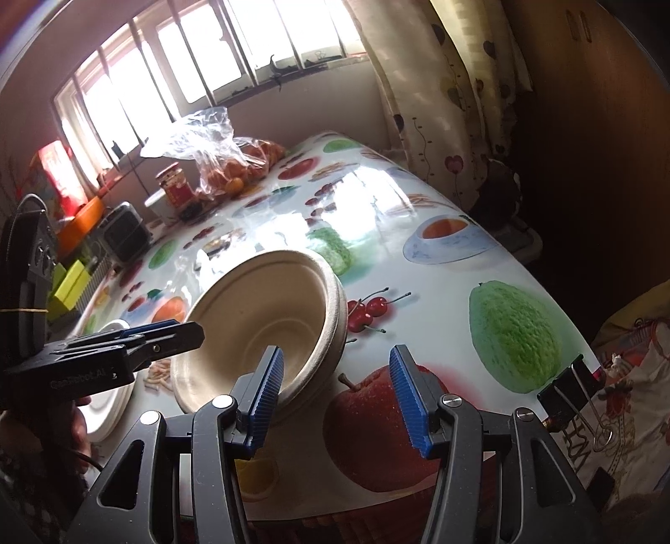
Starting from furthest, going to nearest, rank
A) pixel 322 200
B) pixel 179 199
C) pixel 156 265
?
pixel 179 199 → pixel 156 265 → pixel 322 200

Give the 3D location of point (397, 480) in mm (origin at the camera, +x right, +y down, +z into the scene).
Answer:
(36, 113, 114)

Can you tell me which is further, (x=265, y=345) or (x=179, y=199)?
(x=179, y=199)

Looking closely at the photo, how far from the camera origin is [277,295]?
0.633ft

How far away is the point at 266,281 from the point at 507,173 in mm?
706

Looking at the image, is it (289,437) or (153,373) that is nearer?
(289,437)

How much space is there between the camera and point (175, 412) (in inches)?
7.32

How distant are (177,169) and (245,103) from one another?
30.8 cm

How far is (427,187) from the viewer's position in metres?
0.30

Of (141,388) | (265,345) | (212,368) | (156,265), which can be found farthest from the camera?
(156,265)

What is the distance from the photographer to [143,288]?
0.37 m

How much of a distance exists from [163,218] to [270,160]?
12.14 inches

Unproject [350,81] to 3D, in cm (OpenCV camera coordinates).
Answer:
(4.7, -60.4, 59.1)

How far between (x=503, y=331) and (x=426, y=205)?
170 millimetres

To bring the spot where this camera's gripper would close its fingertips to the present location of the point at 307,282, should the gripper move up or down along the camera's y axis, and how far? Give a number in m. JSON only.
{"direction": "up", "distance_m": 0.038}

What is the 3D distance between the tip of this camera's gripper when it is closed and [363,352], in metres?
0.06

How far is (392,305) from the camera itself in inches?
7.79

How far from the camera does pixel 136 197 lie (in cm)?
66.9

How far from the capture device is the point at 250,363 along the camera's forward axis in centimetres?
18.5

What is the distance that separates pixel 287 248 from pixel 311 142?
542 millimetres

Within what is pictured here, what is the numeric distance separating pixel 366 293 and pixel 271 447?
5.59 inches

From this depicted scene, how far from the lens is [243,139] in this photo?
1.730 ft

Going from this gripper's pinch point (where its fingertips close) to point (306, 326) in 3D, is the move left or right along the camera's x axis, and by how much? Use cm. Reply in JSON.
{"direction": "left", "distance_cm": 2.1}

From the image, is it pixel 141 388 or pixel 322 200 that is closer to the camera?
pixel 141 388

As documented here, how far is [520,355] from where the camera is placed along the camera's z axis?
0.14 m

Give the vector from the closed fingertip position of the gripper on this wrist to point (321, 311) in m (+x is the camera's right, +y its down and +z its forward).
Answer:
(-0.010, -0.018, 0.042)

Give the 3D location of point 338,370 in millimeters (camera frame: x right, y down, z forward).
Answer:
(3, 62, 176)
